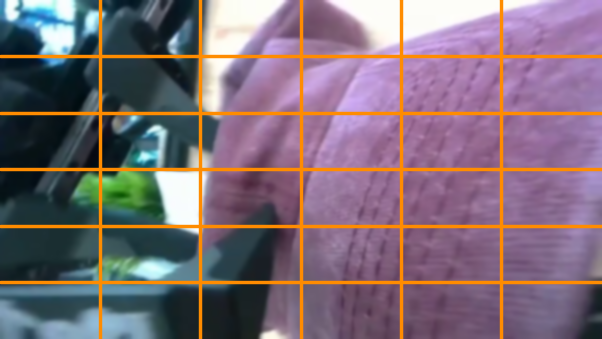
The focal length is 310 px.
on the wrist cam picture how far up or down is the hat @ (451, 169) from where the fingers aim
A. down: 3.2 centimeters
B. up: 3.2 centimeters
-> B
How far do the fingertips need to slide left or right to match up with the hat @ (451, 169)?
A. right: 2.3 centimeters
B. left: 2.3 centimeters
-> A
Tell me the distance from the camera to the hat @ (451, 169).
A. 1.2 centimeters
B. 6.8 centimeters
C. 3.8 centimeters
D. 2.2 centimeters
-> B
